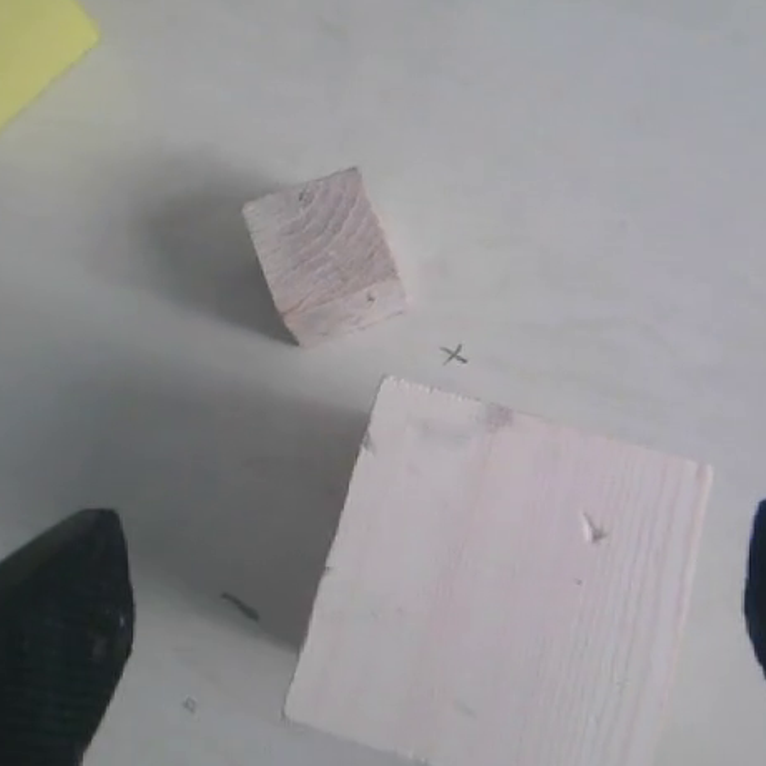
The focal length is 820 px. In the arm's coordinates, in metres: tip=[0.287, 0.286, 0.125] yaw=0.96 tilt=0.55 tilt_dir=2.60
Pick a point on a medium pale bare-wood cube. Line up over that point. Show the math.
Medium pale bare-wood cube: at (499, 615)
Spot straight below the gripper: (440, 538)
Error right in the image ≈ 0.014 m
Error up in the image ≈ -0.016 m
Image right, in the arm's axes = (cos(yaw), sin(yaw)) = (cos(0.96), sin(0.96)) = (0.574, 0.819)
Image up, in the arm's axes = (-sin(yaw), cos(yaw)) = (-0.819, 0.574)
Move = error right × image right + error up × image up = 0.014 × (0.574, 0.819) + (-0.016) × (-0.819, 0.574) = (0.021, 0.002) m
Target = tip + move = (0.287, 0.286) + (0.021, 0.002) = (0.308, 0.288) m
Length of the move = √(0.021² + 0.002²) = 0.021 m
Lined up before the move (within 0.02 m)? 0.021 ≥ 0.02, so no
